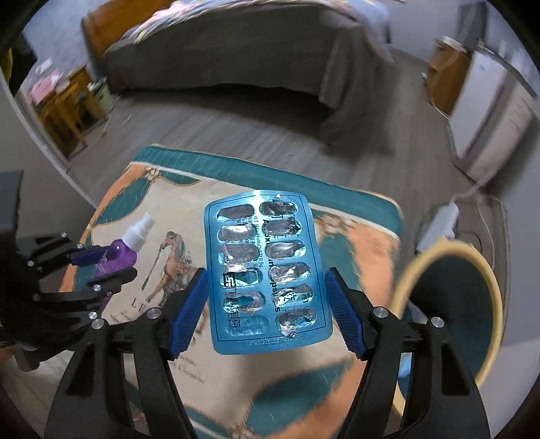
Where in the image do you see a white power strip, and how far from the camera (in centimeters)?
[438,226], 45.3 centimeters

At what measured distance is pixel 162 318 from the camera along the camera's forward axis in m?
0.069

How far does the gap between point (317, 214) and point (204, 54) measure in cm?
88.5

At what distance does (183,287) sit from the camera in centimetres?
24.4

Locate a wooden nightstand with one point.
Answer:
[68, 108]

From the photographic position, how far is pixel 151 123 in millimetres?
862

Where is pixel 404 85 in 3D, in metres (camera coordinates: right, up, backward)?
(0.997, 0.978, -1.015)

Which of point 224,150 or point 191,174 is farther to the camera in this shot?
point 224,150

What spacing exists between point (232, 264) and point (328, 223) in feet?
0.587

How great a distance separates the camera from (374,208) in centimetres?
26.5

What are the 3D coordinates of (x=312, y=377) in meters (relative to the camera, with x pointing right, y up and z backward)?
(0.048, -0.168, -0.173)

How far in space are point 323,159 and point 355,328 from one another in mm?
637

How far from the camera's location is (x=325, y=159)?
64.1cm

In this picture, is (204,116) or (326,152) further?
(204,116)

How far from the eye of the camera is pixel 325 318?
10.5cm

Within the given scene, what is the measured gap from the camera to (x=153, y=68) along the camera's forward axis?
0.836m

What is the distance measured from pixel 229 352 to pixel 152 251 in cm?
23.1

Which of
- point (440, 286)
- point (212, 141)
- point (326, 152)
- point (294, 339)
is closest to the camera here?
point (294, 339)

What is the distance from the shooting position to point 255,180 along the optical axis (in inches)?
11.85

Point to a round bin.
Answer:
[452,304]

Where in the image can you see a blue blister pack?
[263, 236]
